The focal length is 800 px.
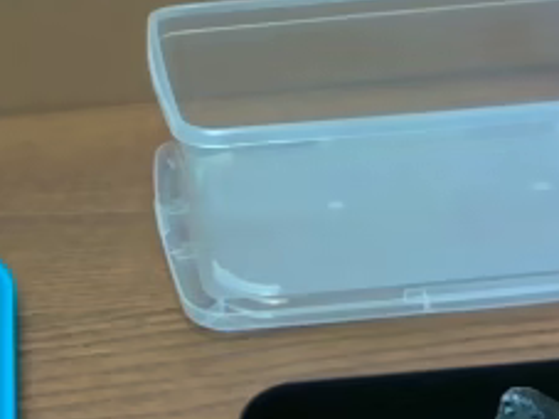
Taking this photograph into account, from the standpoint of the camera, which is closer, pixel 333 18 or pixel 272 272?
pixel 272 272

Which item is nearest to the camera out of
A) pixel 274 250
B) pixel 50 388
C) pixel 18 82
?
pixel 50 388

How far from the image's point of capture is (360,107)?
543 mm

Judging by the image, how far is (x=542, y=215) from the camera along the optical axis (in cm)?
42.3

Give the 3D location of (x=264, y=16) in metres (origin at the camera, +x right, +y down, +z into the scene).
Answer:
(-0.009, -0.118, 0.491)

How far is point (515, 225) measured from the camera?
1.387 feet

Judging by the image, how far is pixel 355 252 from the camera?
0.41 metres

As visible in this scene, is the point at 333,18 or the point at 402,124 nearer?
the point at 402,124

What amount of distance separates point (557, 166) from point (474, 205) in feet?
0.14

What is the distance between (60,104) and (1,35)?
0.07m

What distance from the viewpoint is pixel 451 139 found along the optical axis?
38.2 cm

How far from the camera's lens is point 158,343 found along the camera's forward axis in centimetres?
38.9

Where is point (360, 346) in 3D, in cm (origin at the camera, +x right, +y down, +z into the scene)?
(3.5, 6.3, 39.5)

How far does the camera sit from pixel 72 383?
36.4cm

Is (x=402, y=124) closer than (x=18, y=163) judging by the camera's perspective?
Yes

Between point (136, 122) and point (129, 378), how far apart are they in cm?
27.9

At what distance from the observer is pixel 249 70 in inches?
19.96

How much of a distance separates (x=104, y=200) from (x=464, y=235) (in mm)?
215

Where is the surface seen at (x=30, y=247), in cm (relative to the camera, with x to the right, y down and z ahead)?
(-14.5, 2.3, 45.6)

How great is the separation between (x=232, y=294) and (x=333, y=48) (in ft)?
0.61

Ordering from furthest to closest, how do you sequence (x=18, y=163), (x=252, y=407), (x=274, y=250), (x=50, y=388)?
(x=18, y=163) → (x=274, y=250) → (x=50, y=388) → (x=252, y=407)

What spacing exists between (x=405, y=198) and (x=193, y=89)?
167 mm

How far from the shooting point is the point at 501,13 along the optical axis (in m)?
0.53
